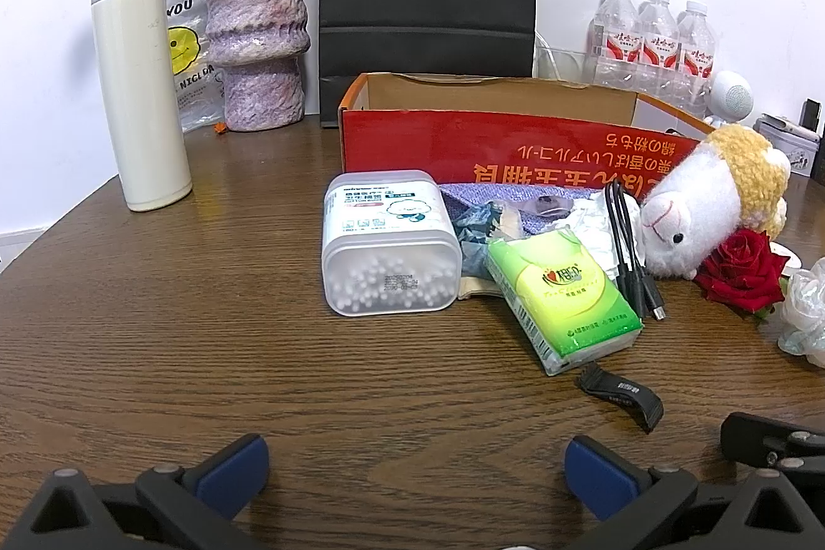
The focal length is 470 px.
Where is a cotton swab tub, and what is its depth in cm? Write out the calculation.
Location: (391, 248)
Endpoints: (321, 247), (456, 238)
Apparent span = √((456 - 321)² + (247 - 238)²) = 135 px
Actual span ≈ 6.0 cm
Distance from the camera = focal length · actual span / apparent span = 470 · 6.0 / 135 = 20.9 cm
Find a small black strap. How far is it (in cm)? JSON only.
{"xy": [621, 396], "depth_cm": 17.0}
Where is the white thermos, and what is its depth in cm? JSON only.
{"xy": [137, 84], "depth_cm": 27.1}
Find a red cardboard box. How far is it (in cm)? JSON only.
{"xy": [520, 142], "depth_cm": 28.6}
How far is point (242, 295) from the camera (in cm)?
23.5
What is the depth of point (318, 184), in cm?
36.1
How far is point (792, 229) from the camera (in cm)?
34.8
